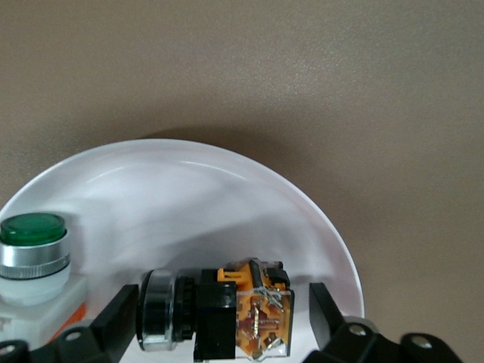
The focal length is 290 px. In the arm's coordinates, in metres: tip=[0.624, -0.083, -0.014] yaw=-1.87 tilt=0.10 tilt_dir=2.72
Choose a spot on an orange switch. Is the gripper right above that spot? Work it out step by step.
Orange switch: at (215, 314)
Spot straight below the gripper: (224, 289)
Error right in the picture ≈ -0.001 m
Error up in the picture ≈ 0.010 m (as if seen from straight overhead; perspective puts the point's pixel below the landing spot)
Picture right, in the arm's axes = (cos(yaw), sin(yaw)) = (cos(-1.87), sin(-1.87)) = (-0.295, -0.956)
Picture up, in the arm's axes = (-sin(yaw), cos(yaw)) = (0.956, -0.295)
Move = error right * picture right + error up * picture up = -0.001 * (-0.295, -0.956) + 0.010 * (0.956, -0.295) = (0.010, -0.002) m
New position = tip + move = (0.624, -0.083) + (0.010, -0.002) = (0.634, -0.085) m
Distance to move = sqrt(0.010^2 + (-0.002)^2) = 0.010 m
Lined up (within 0.02 m)? 0.010 < 0.02, so yes
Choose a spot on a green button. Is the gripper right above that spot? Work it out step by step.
Green button: at (32, 249)
Spot straight below the gripper: (224, 289)
Error right in the picture ≈ -0.077 m
Error up in the picture ≈ 0.041 m
Picture right, in the arm's axes = (cos(yaw), sin(yaw)) = (cos(-1.87), sin(-1.87)) = (-0.295, -0.956)
Picture up, in the arm's axes = (-sin(yaw), cos(yaw)) = (0.956, -0.295)
Move = error right * picture right + error up * picture up = -0.077 * (-0.295, -0.956) + 0.041 * (0.956, -0.295) = (0.062, 0.062) m
New position = tip + move = (0.624, -0.083) + (0.062, 0.062) = (0.686, -0.021) m
Distance to move = sqrt(0.062^2 + 0.062^2) = 0.088 m
Lined up (within 0.02 m)? 0.088 >= 0.02, so no
